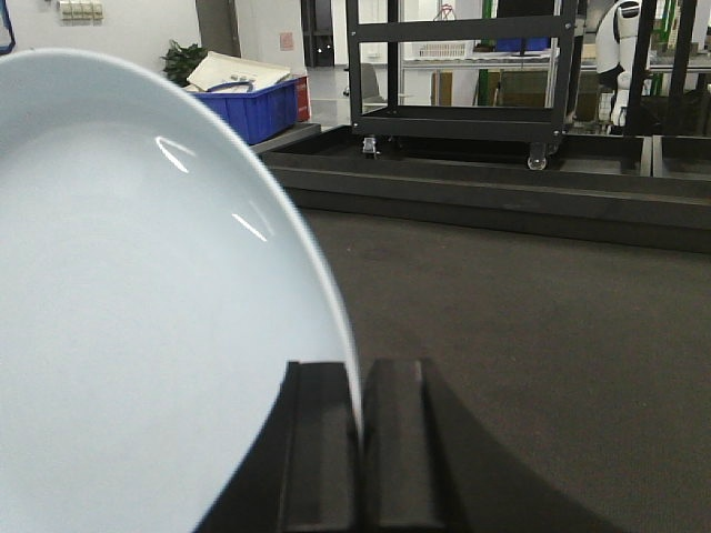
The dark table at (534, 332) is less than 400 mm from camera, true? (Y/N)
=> N
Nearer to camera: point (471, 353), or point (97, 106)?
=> point (97, 106)
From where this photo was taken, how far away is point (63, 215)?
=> 166 mm
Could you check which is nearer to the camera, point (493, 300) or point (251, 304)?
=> point (251, 304)
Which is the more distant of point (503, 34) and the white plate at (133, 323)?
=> point (503, 34)
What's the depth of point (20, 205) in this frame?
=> 168 mm
